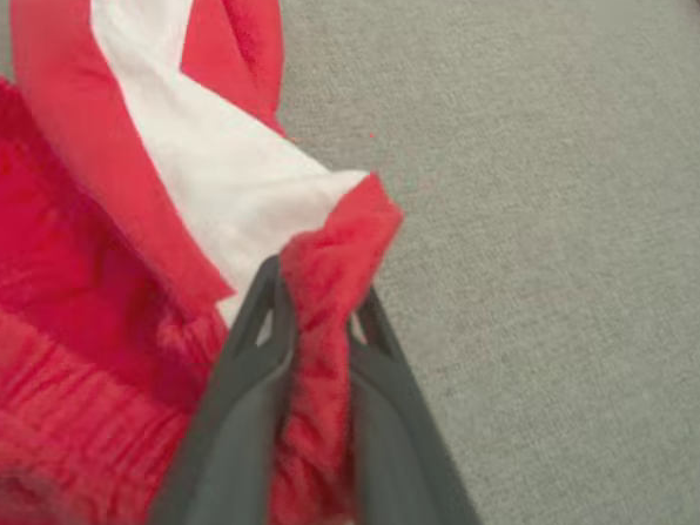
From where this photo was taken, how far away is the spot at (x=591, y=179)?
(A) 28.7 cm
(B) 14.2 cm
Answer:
A
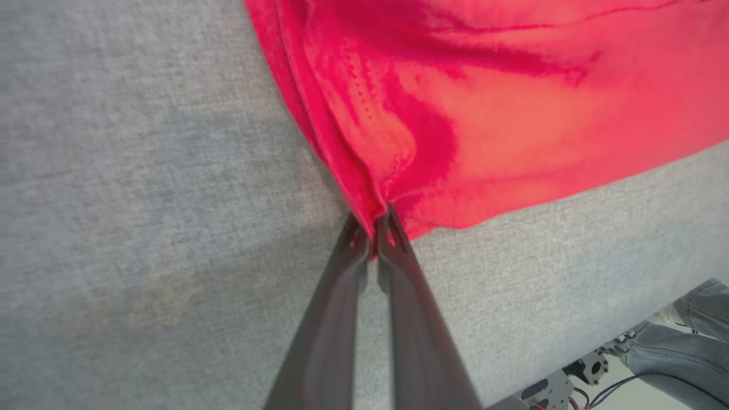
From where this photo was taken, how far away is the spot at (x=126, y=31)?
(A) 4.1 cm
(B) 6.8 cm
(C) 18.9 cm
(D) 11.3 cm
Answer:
B
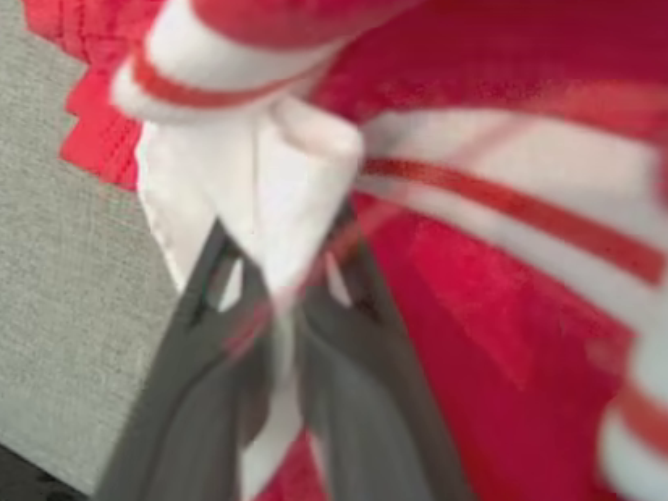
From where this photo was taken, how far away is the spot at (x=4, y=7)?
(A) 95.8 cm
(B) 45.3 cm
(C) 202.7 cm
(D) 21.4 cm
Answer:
D
